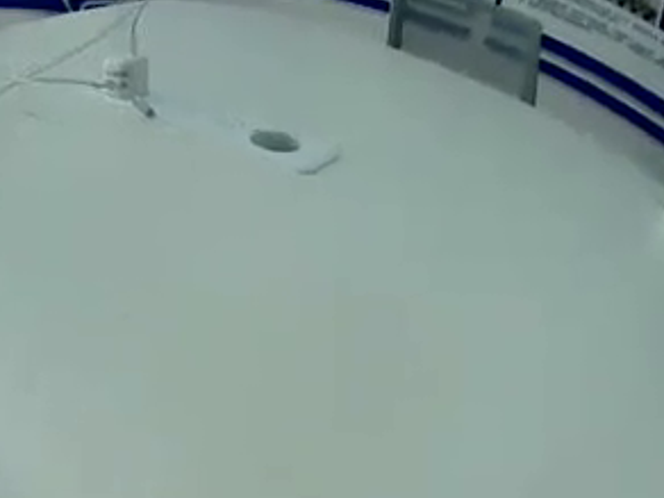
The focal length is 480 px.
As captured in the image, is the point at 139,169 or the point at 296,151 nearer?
the point at 139,169

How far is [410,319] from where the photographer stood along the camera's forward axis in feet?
0.814

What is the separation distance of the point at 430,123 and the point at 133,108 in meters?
0.316

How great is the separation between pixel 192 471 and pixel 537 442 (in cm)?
16.0

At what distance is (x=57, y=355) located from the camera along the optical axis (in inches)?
6.97

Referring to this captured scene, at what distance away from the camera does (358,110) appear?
0.504 metres

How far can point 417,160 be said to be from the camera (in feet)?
1.394

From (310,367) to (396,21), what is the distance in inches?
44.22

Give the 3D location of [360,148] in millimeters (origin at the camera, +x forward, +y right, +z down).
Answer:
(415, 27, -88)

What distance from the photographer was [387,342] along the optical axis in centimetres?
23.1

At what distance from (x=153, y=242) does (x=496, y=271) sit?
217mm

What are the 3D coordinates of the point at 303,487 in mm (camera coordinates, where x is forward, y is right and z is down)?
(159, -8, 86)

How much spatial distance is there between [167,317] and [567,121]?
6.541 feet

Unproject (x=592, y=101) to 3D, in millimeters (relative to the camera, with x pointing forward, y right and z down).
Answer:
(1691, 1081, -632)

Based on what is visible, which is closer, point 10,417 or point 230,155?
point 10,417

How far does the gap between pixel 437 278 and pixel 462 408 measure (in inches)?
3.68

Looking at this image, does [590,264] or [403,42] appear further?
[403,42]

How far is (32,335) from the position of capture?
181mm

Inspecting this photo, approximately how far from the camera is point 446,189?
38.9cm

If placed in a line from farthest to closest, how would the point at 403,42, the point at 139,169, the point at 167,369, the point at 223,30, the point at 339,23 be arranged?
the point at 339,23 > the point at 403,42 > the point at 223,30 > the point at 139,169 > the point at 167,369

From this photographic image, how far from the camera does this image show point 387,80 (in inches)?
25.28

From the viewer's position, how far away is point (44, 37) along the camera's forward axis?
618 mm

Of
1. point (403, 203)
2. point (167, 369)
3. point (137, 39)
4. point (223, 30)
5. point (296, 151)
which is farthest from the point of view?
point (223, 30)
